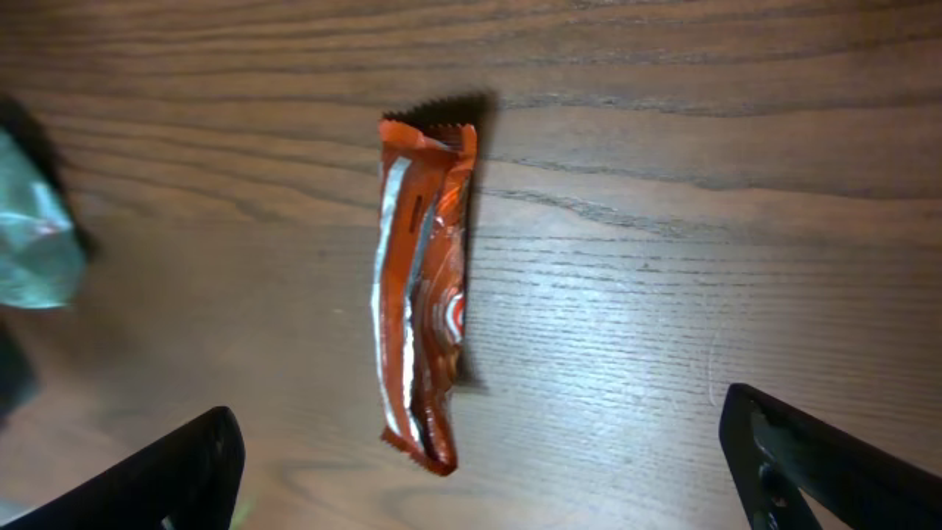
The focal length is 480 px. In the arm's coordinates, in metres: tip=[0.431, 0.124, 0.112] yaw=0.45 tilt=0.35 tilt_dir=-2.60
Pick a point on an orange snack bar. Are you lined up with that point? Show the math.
Orange snack bar: pixel (430, 152)
Where the gripper would land: (568, 224)
Error right in the image ≈ -0.052 m
Error up in the image ≈ 0.030 m
Image right, in the arm's axes = (cos(yaw), sin(yaw)) = (cos(0.45), sin(0.45)) = (0.900, 0.435)
Image up, in the arm's axes = (-sin(yaw), cos(yaw)) = (-0.435, 0.900)
Move = error right × image right + error up × image up = -0.052 × (0.900, 0.435) + 0.030 × (-0.435, 0.900) = (-0.060, 0.004) m
Target = tip + move = (0.431, 0.124) + (-0.060, 0.004) = (0.371, 0.128) m
Length of the move = √((-0.060)² + 0.004²) = 0.060 m
Lined up (within 0.02 m)? 0.060 ≥ 0.02, so no
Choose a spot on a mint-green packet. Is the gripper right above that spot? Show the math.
Mint-green packet: pixel (40, 251)
Where the gripper would land: (568, 224)
Error right in the image ≈ -0.323 m
Error up in the image ≈ -0.053 m
Image right, in the arm's axes = (cos(yaw), sin(yaw)) = (cos(0.45), sin(0.45)) = (0.900, 0.435)
Image up, in the arm's axes = (-sin(yaw), cos(yaw)) = (-0.435, 0.900)
Move = error right × image right + error up × image up = -0.323 × (0.900, 0.435) + (-0.053) × (-0.435, 0.900) = (-0.268, -0.188) m
Target = tip + move = (0.431, 0.124) + (-0.268, -0.188) = (0.163, -0.064) m
Length of the move = √((-0.268)² + (-0.188)²) = 0.327 m
Lined up (within 0.02 m)? 0.327 ≥ 0.02, so no
